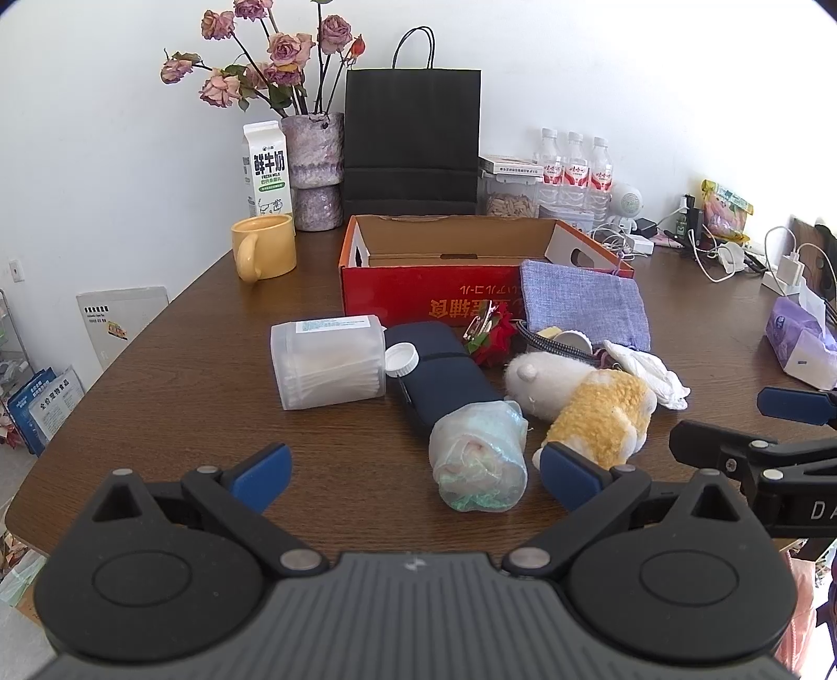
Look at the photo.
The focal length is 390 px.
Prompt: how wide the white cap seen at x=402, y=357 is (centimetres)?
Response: 2.7 centimetres.

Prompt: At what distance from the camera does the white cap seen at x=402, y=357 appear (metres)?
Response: 0.307 metres.

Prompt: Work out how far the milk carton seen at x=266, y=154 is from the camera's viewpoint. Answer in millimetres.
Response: 611 millimetres.

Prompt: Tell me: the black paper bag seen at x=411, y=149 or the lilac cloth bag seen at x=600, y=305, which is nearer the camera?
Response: The lilac cloth bag.

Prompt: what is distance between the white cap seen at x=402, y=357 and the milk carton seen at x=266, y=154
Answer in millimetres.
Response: 541 millimetres.

